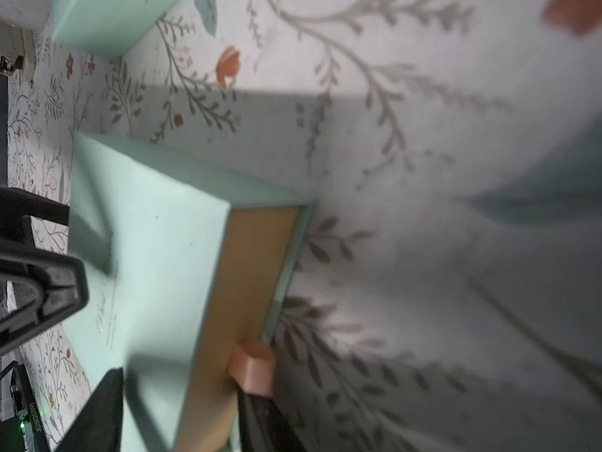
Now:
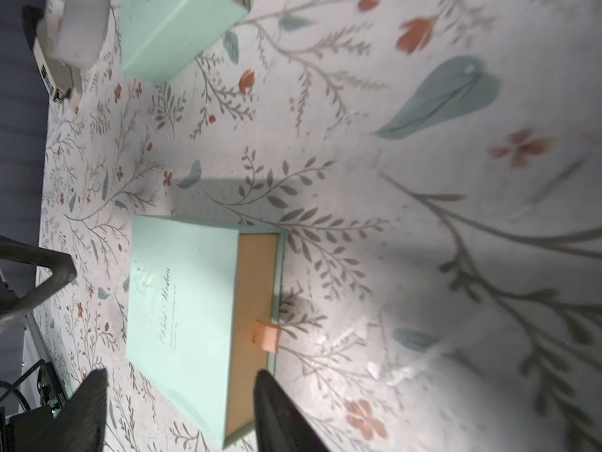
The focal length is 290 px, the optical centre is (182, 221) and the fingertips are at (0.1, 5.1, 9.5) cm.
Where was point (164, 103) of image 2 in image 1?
[120, 87]
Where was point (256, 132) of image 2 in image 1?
[240, 154]
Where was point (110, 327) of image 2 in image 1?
[71, 354]
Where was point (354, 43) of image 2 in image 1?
[434, 6]
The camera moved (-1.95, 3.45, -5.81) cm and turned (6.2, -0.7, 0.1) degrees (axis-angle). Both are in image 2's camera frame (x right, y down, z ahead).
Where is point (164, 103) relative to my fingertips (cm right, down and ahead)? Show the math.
Match in image 1: (120, 87)
Lens distortion: small
Without the rotation = (120, 87) rotated by (-6.2, 0.7, -0.1) degrees = (126, 124)
Disparity in x = 126 - 164 = -38 px
Pixels from centre = 126 - 182 = -56 px
Depth = (focal length * move right - pixels from centre * move ahead) / disparity = (290 * (-1.95) - (-56) * (-5.81)) / (-38) = (-565.5 - 325.36) / (-38) = -890.86 / (-38) = 23.4 cm
Right of the camera ≈ -1.4 cm
Down from the camera ≈ -8.9 cm
Offset = (right, down, depth) - fingertips = (-1.4, -8.9, 23.4) - (0.1, 5.1, 9.5) = (-1.5, -14.0, 13.9) cm
Between the fingers? no
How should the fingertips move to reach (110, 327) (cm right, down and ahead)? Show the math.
Match in image 1: (71, 354)
Lens distortion: small
Without the rotation = (71, 354) rotated by (-6.2, 0.7, -0.1) degrees = (69, 394)
Disparity in y = 394 - 327 = 67 px
Pixels from centre = 394 - 221 = 173 px
Depth = (focal length * move down - pixels from centre * move ahead) / disparity = (290 * 3.45 - 173 * (-5.81)) / 67 = (1000.5 - (-1005.13)) / 67 = 2005.63 / 67 = 29.9 cm
Right of the camera ≈ -7.4 cm
Down from the camera ≈ 10.2 cm
Offset = (right, down, depth) - fingertips = (-7.4, 10.2, 29.9) - (0.1, 5.1, 9.5) = (-7.5, 5.1, 20.4) cm
Between the fingers? no
